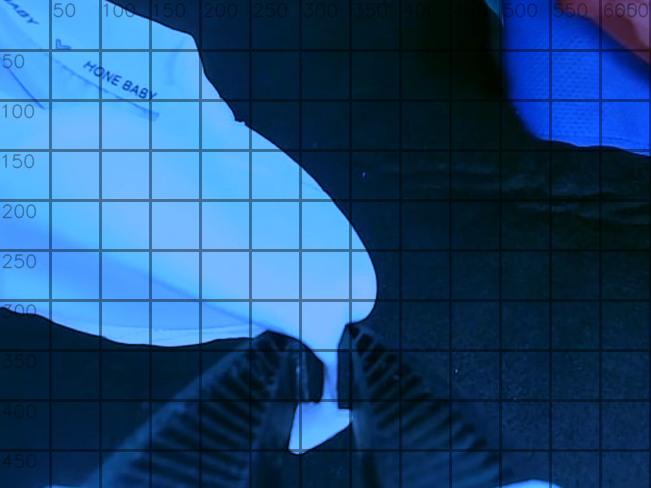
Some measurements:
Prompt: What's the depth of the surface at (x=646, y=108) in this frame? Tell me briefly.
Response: 6.4 in, roughly.

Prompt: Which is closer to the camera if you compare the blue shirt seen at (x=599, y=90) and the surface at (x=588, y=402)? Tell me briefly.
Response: The blue shirt seen at (x=599, y=90), it seems.

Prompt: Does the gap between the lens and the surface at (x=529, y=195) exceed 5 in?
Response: yes

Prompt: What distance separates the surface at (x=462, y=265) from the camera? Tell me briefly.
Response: It's roughly 8.7 in from the lens.

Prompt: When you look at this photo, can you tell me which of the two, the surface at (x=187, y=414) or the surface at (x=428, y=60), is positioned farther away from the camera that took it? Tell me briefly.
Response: The surface at (x=428, y=60), I'd say.

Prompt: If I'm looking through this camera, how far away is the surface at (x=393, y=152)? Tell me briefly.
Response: It's about 8.7 in away.

